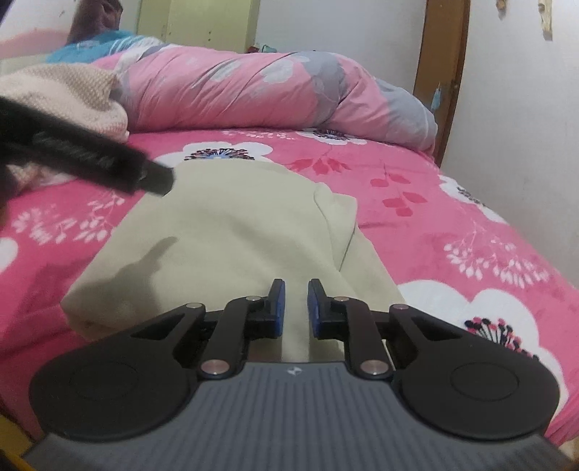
Operator: 20 cm: is the spot at pixel (76,240) farther than that from the camera? True or false?
Robot: True.
Operator: Tell me the distance from the viewpoint to the spot at pixel (389,265). No need to be exact.
Robot: Depth: 29 cm.
Operator: Camera distance of the spot at pixel (366,40)? No need to be exact.
Robot: It's 195 cm away.
